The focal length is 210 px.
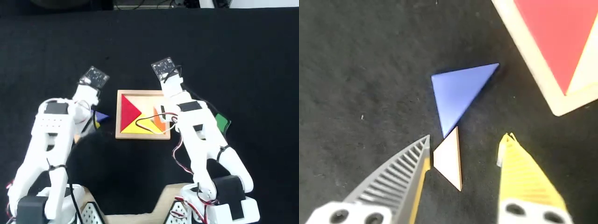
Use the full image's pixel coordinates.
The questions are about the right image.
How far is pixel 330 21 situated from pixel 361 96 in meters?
0.063

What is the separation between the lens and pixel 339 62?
17.0 cm

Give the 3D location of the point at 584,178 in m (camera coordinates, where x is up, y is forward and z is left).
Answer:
(-0.050, 0.152, -0.101)

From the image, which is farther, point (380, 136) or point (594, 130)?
point (380, 136)

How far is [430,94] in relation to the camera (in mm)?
160

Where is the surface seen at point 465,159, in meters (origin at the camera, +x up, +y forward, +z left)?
(-0.038, 0.163, -0.017)

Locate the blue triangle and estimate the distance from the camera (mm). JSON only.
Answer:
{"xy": [458, 90], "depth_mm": 151}

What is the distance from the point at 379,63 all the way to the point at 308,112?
3.09 inches

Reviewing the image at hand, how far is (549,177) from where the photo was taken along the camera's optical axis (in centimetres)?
15.6

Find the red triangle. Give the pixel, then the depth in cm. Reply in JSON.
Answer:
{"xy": [553, 38], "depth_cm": 13.5}

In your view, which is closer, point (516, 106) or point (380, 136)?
point (516, 106)

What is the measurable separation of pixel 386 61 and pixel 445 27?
5.0 centimetres

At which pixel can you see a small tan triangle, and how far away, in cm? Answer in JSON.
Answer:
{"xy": [449, 159], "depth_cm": 16.3}

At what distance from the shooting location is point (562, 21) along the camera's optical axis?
13.2cm

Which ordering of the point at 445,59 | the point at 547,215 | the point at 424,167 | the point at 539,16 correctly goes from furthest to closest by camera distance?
the point at 445,59, the point at 539,16, the point at 424,167, the point at 547,215

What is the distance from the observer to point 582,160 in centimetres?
14.9

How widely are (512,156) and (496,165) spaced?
5.4 centimetres

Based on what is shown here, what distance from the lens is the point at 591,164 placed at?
149mm

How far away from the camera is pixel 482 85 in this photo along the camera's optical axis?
14.8cm

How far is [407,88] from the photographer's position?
6.41 inches
